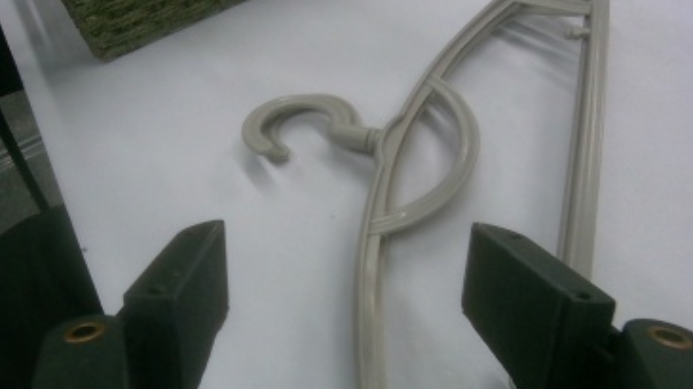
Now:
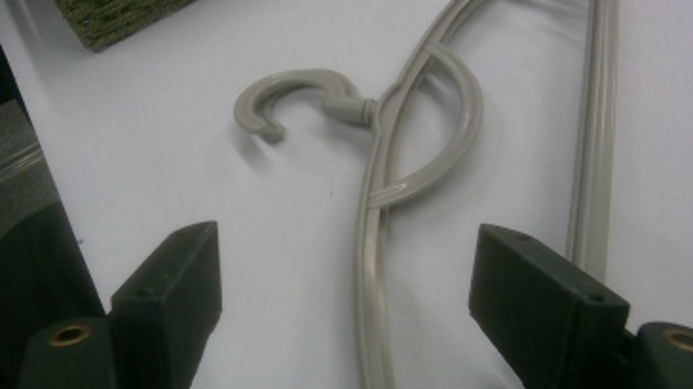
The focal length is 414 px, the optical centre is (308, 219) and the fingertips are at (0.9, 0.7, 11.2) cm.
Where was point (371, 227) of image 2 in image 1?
[371, 253]
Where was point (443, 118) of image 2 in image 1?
[442, 150]
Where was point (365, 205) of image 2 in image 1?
[366, 231]
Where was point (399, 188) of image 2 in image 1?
[399, 216]
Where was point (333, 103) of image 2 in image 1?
[338, 130]
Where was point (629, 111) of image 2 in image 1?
[614, 153]
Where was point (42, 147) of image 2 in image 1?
[47, 148]
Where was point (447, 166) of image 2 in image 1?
[444, 197]
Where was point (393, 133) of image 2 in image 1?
[395, 163]
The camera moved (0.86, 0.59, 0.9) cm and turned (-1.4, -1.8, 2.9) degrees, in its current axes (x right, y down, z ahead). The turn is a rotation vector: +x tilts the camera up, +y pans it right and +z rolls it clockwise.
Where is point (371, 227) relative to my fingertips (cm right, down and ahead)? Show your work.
In image 1: (371, 253)
Lens distortion: small
Corrected for the turn = (371, 253) rotated by (1.4, 1.8, -2.9) degrees = (386, 239)
Parallax in x = 386 − 371 = 15 px
Pixels from centre = 386 − 308 = 78 px
Depth = (focal length × move right − pixels from centre × move ahead) ÷ parallax = (414 × 0.86 − 78 × 0.9) ÷ 15 = (356.04 − 70.2) ÷ 15 = 285.84 ÷ 15 = 19.1 cm
Right of the camera = (x − centre x) × depth ÷ focal length = (371 − 308) × 19.1 ÷ 414 = 2.9 cm
Down from the camera = (y − centre y) × depth ÷ focal length = (227 − 219) × 19.1 ÷ 414 = 0.4 cm
Offset = (right, down, depth) − fingertips = (2.9, 0.4, 19.1) − (0.9, 0.7, 11.2) = (2.0, -0.3, 7.9) cm
Between the fingers? no
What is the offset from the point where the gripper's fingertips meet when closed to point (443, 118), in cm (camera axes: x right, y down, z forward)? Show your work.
In image 1: (442, 150)
Lens distortion: small
Corrected for the turn = (442, 150) rotated by (1.4, 1.8, -2.9) degrees = (453, 132)
Parallax in y = 132 − 118 = 14 px
Pixels from centre = 132 − 219 = -87 px
Depth = (focal length × move down − pixels from centre × move ahead) ÷ parallax = (414 × 0.59 − (-87) × 0.9) ÷ 14 = (244.26 − (-78.3)) ÷ 14 = 322.56 ÷ 14 = 23.0 cm
Right of the camera = (x − centre x) × depth ÷ focal length = (443 − 308) × 23.0 ÷ 414 = 7.5 cm
Down from the camera = (y − centre y) × depth ÷ focal length = (118 − 219) × 23.0 ÷ 414 = -5.6 cm
Offset = (right, down, depth) − fingertips = (7.5, -5.6, 23.0) − (0.9, 0.7, 11.2) = (6.6, -6.3, 11.8) cm
Between the fingers? no
